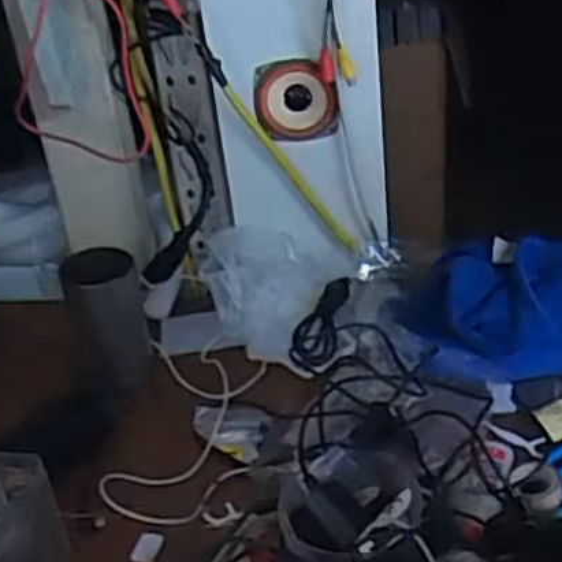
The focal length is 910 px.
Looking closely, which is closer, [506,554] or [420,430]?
[506,554]

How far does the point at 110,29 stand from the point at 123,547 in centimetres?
45.1

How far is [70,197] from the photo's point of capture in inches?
36.92

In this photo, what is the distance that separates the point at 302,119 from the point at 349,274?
0.162 metres

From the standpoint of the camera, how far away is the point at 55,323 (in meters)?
0.949

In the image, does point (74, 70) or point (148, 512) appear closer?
point (148, 512)

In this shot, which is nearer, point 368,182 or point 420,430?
point 420,430

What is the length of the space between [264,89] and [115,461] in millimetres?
347

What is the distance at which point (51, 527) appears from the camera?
626 mm

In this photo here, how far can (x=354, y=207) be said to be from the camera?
854 millimetres

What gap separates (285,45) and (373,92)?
1.185ft

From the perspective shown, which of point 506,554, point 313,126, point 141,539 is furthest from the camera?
point 313,126

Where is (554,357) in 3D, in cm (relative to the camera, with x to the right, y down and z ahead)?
(23.0, 6.5, 75.0)

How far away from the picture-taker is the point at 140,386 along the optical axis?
31.50 inches

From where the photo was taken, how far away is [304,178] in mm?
866

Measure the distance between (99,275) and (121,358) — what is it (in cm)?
8.3

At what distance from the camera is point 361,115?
81.5cm

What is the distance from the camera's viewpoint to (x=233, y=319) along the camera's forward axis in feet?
2.712

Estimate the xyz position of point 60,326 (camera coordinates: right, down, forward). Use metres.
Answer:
(-0.225, 0.047, 0.944)

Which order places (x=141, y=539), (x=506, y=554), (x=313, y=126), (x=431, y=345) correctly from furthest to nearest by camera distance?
(x=313, y=126), (x=431, y=345), (x=141, y=539), (x=506, y=554)

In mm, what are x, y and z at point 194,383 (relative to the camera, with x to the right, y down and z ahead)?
(-76, 92, 813)

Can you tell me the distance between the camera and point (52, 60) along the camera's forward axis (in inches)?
31.18

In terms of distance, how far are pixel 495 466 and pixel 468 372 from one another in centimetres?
11.3
